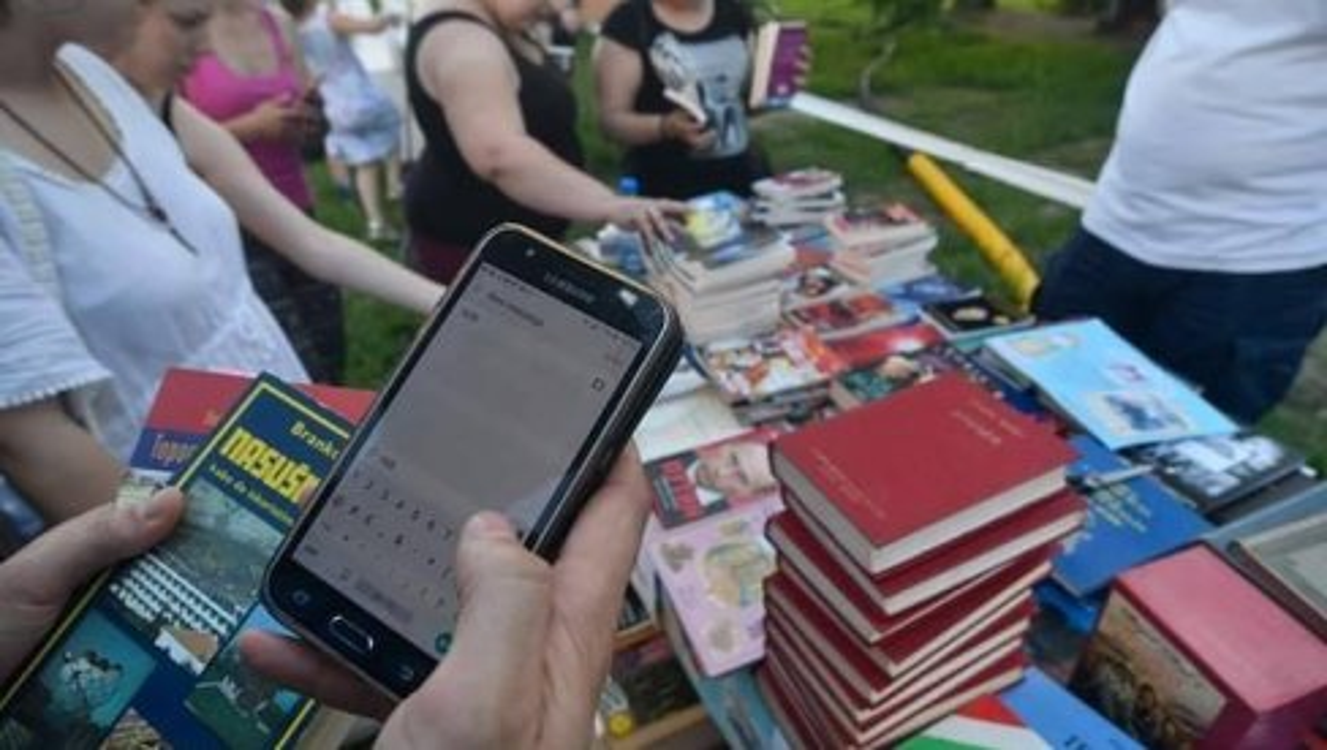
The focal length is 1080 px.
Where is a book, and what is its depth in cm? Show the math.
Position in the image: (917, 466)
Edge pixels: (789, 487), (1067, 447)
Size in pixels = sqrt((1067 - 789)^2 + (487 - 447)^2) = 281 px
Real size ≈ 17.0 cm
Distance from the camera = focal length * real size / size in pixels = 1080 * 17.0 / 281 = 65.3 cm
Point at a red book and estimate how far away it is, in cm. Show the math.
Position in the image: (931, 563)
Edge pixels: (798, 566), (1080, 523)
Size in pixels = sqrt((1080 - 798)^2 + (566 - 523)^2) = 285 px
Real size ≈ 17.3 cm
Distance from the camera = focal length * real size / size in pixels = 1080 * 17.3 / 285 = 65.6 cm
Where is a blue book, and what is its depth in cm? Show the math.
Position in the image: (1108, 384)
Edge pixels: (991, 338), (1233, 430)
Size in pixels = sqrt((1233 - 991)^2 + (430 - 338)^2) = 259 px
Real size ≈ 21.8 cm
Distance from the camera = focal length * real size / size in pixels = 1080 * 21.8 / 259 = 90.9 cm
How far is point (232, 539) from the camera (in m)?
0.576
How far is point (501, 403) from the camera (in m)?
0.555
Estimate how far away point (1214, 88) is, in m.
1.006
